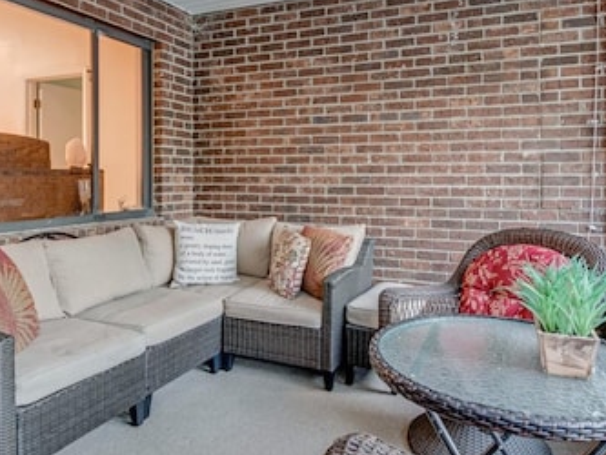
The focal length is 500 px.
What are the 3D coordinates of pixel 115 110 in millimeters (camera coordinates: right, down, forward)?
(-1430, -911, 3768)

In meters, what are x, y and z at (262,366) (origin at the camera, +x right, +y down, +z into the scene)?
(-0.25, 0.86, 3.27)

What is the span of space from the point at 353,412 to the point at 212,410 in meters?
0.73

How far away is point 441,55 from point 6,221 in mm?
2964

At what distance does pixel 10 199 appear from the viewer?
302cm

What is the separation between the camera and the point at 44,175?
3294mm

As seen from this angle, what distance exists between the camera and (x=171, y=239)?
3.52 metres

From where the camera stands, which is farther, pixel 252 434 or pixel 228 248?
pixel 228 248

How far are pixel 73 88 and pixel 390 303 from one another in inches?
104

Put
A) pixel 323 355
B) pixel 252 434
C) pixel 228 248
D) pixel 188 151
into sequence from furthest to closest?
pixel 188 151 > pixel 228 248 > pixel 323 355 > pixel 252 434

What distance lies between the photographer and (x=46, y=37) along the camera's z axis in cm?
326

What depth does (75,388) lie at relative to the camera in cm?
218

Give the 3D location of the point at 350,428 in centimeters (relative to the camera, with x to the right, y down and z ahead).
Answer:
(23, 94, 251)

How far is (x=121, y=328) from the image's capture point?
2.54 meters

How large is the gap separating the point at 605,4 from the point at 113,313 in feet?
11.2

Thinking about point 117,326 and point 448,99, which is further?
point 448,99

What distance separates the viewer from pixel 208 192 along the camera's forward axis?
4313mm

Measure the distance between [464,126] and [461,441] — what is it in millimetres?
1999

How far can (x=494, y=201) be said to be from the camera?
3.34m

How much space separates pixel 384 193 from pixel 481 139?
0.77 metres

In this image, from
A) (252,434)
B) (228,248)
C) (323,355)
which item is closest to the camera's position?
(252,434)

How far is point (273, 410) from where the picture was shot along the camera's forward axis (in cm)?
269

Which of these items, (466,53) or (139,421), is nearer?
(139,421)
